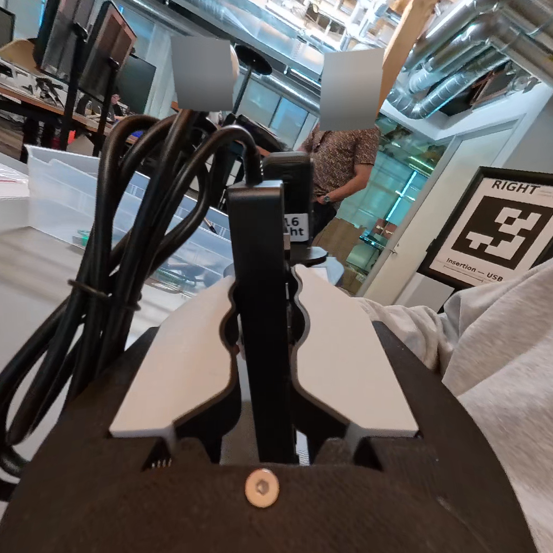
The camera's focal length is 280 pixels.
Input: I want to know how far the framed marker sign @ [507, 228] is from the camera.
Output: The camera is 716 mm from the framed marker sign @ [507, 228].
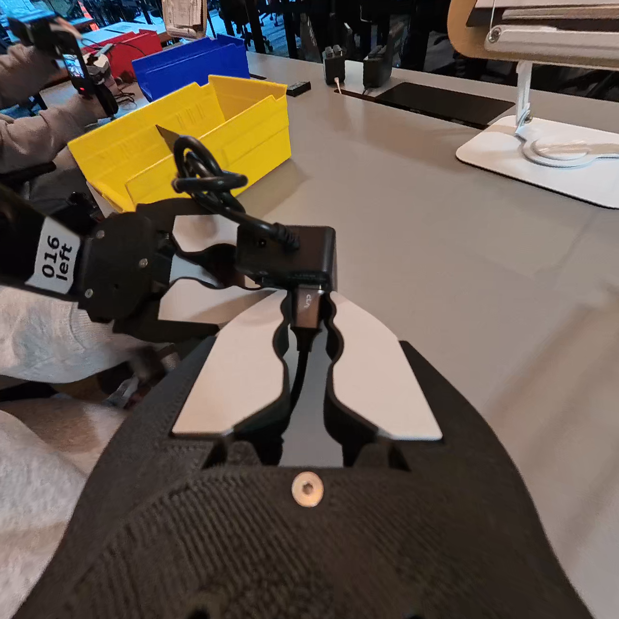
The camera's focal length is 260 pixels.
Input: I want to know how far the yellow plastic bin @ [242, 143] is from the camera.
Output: The camera is 387 mm from the yellow plastic bin @ [242, 143].
